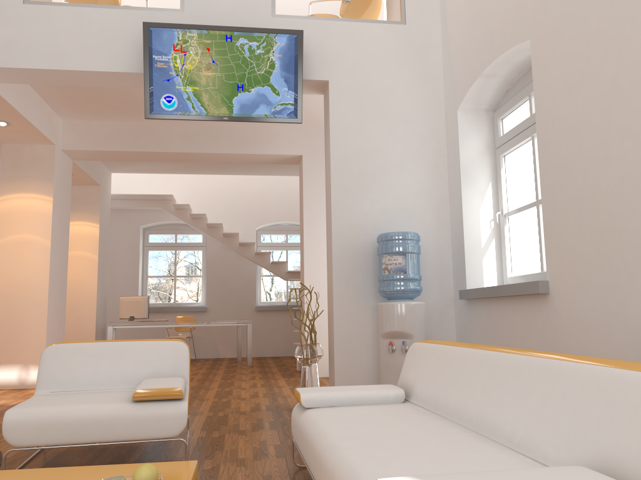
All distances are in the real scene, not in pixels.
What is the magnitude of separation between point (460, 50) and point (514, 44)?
104cm

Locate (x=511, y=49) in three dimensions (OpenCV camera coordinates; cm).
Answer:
(138, -138, 401)

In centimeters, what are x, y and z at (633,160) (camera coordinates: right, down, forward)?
(154, -39, 273)

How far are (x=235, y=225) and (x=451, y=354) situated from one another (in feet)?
30.0

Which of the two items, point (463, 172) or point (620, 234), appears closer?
point (620, 234)

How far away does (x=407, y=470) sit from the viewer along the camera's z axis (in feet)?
5.18

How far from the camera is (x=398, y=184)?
16.9ft

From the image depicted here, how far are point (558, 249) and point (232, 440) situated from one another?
2395mm

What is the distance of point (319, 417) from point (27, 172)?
598 cm

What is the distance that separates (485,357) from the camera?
2.18 m

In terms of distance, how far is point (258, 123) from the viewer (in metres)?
7.50

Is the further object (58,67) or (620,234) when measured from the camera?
(58,67)

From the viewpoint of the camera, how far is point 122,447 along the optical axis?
3478 millimetres

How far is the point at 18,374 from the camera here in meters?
6.58

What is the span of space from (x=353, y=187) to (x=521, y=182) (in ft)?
4.95

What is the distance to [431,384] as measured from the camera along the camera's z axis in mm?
2602

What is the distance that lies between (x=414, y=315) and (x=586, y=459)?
122 inches

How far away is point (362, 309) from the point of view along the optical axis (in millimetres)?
4959

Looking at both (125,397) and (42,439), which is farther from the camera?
(125,397)

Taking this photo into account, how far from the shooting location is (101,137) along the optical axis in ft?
23.9

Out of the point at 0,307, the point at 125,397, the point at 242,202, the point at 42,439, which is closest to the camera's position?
the point at 42,439

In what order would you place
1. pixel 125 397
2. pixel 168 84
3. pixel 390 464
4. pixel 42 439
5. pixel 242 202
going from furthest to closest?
pixel 242 202 → pixel 168 84 → pixel 125 397 → pixel 42 439 → pixel 390 464

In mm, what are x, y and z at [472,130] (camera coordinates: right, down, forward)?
(1369, -985, 5005)
